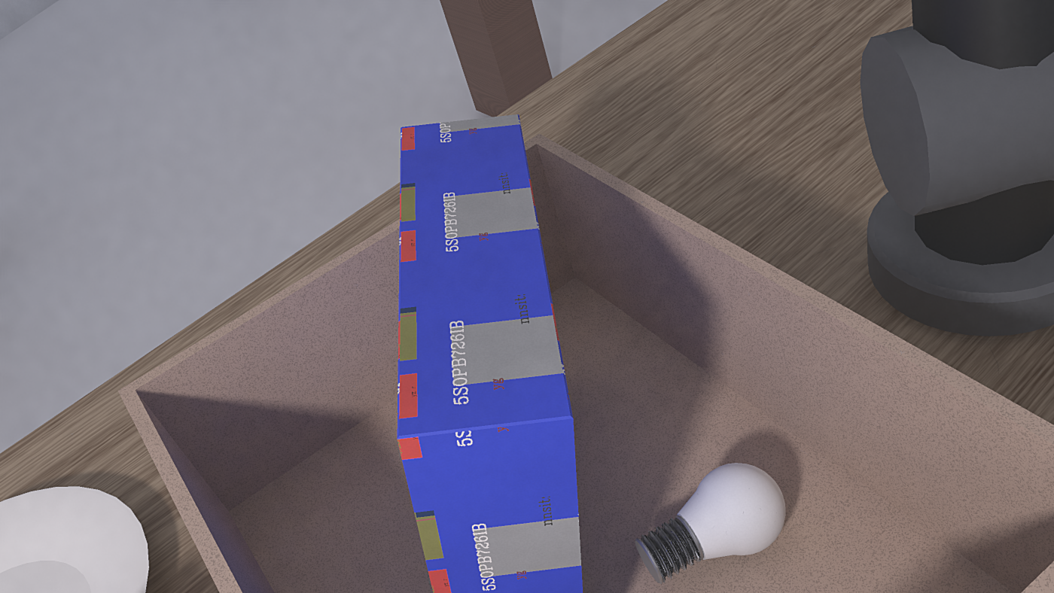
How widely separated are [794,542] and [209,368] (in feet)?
1.114

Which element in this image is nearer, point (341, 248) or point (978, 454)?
point (978, 454)

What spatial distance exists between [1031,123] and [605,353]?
28.0 centimetres

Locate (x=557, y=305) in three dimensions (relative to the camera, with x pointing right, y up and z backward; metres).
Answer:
(0.022, -0.007, -0.679)

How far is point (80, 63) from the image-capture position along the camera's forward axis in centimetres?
319.0

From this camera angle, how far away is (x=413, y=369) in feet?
1.200

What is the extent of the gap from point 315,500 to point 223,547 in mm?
146

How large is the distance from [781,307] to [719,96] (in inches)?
15.40

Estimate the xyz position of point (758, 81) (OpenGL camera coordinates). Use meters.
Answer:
(0.200, 0.185, -0.831)

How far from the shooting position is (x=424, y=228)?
435 mm

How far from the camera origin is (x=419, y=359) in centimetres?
36.9

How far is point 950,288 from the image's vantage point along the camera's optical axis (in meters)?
0.557

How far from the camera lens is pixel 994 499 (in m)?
0.424

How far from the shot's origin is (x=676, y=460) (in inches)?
21.87

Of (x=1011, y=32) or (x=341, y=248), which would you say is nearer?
(x=1011, y=32)

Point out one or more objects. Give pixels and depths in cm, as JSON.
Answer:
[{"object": "box", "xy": [482, 367], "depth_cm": 36.4}]

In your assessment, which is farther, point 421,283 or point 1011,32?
point 1011,32

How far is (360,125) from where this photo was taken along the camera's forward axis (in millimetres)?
2395
